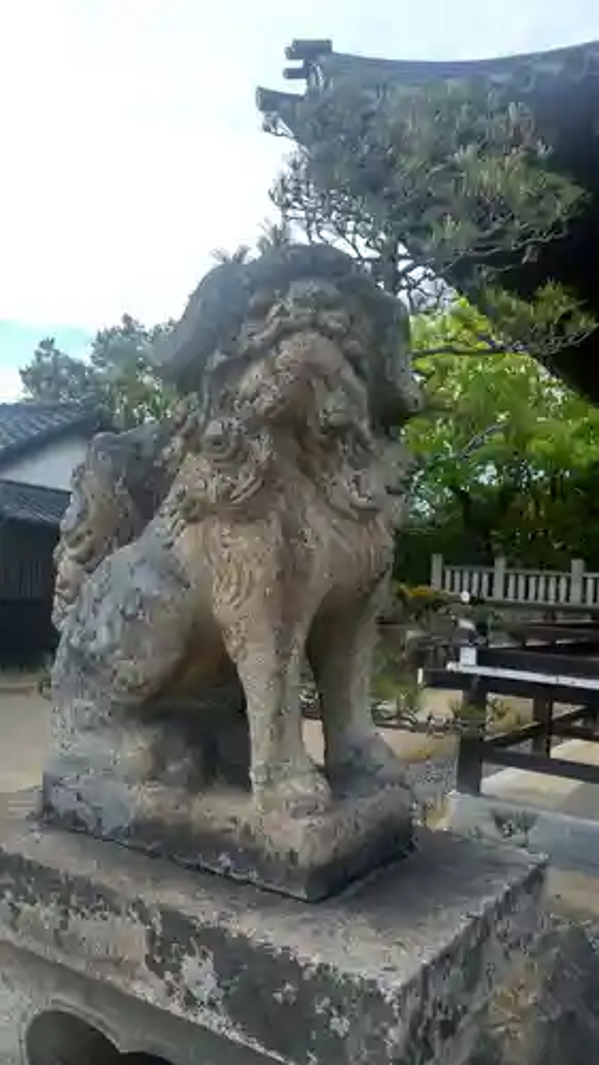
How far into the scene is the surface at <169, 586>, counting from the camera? 1.71 m
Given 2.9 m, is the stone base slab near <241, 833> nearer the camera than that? Yep
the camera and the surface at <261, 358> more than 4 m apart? Nope
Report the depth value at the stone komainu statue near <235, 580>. 1.65 m
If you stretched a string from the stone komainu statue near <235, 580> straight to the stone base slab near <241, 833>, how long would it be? 0.37 m
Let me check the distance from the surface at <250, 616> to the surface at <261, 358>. 0.36 m
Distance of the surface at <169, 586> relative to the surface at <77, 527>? 0.30 m
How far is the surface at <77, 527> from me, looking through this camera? 1.94 m
